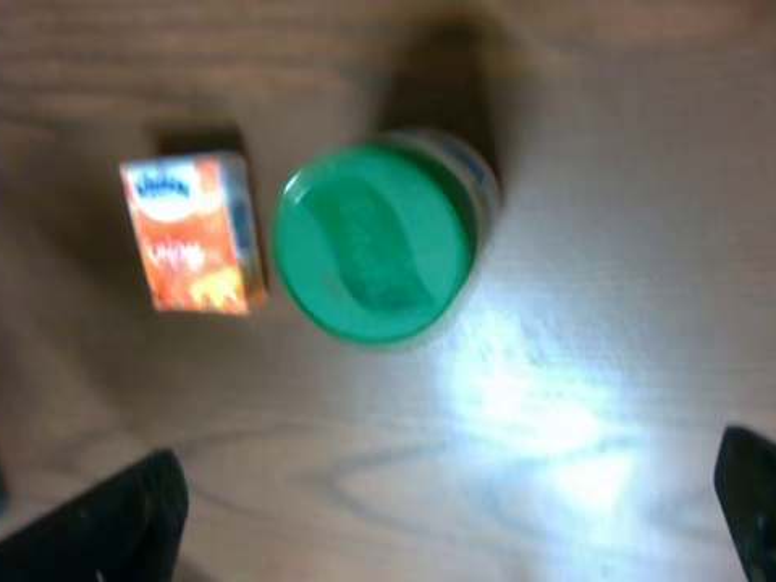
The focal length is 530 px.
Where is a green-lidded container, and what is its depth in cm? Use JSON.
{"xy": [387, 204], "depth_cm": 15.9}
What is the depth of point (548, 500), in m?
0.285
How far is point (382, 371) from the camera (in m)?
0.280
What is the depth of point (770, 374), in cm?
23.4
